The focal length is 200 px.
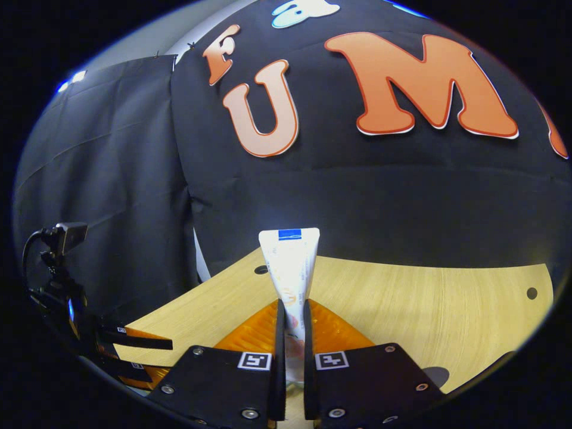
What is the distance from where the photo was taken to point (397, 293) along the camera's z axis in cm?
38.1

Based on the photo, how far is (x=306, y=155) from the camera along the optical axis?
0.49 metres

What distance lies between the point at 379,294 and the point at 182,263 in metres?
0.82

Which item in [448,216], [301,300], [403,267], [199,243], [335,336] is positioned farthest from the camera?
[199,243]

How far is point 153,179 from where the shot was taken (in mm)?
678

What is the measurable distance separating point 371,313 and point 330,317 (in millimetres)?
339

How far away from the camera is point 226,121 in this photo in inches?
22.97

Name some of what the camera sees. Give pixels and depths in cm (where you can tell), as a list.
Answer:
- tube (290, 262): 13.1 cm
- coaster (435, 375)

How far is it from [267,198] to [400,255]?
463 millimetres

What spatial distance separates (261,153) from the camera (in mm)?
566

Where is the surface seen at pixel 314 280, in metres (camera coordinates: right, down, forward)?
(0.085, 0.220, 0.529)

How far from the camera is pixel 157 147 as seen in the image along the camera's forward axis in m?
0.66

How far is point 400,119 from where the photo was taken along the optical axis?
294mm

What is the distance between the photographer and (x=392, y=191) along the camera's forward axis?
39.9 cm

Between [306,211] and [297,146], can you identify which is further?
[306,211]

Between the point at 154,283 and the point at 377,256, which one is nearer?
the point at 377,256

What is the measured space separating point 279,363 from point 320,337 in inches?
1.24

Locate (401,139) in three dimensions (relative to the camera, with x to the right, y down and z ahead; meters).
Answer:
(0.242, -0.182, 0.322)
